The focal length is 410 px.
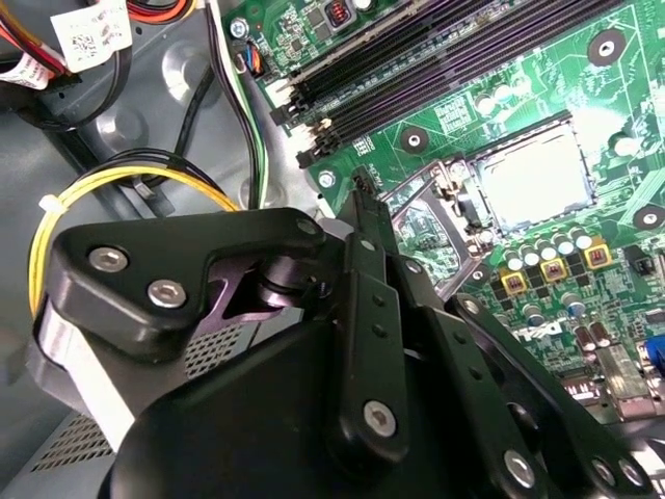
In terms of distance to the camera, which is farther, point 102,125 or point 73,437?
point 102,125

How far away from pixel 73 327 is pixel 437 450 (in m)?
0.067

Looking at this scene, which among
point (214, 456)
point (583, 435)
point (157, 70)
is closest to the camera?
point (214, 456)

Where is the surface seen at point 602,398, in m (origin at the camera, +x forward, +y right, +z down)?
(0.218, 0.145, 0.081)

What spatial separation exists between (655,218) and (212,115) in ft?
0.673

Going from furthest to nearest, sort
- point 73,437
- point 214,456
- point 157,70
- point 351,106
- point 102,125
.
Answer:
1. point 102,125
2. point 157,70
3. point 351,106
4. point 73,437
5. point 214,456

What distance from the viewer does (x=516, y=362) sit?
105mm

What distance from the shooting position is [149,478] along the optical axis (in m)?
0.049

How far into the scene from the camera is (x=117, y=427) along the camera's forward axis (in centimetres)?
6.6

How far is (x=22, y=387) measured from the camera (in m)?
0.155

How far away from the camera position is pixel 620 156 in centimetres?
16.5

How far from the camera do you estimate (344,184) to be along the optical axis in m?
0.194

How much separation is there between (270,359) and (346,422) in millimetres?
19

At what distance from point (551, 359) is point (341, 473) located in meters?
0.202

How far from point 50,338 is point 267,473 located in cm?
4.9

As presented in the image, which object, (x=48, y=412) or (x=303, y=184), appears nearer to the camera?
(x=48, y=412)

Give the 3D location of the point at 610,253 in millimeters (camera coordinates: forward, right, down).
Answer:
(186, 128, 3)

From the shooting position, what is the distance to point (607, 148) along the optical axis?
164 millimetres

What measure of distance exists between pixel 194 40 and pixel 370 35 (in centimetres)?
8.7

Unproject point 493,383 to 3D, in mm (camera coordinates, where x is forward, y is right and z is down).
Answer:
(84, 33, 28)

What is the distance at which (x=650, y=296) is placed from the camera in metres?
0.193

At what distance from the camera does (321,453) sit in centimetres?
6.2

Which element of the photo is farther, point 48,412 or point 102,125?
point 102,125
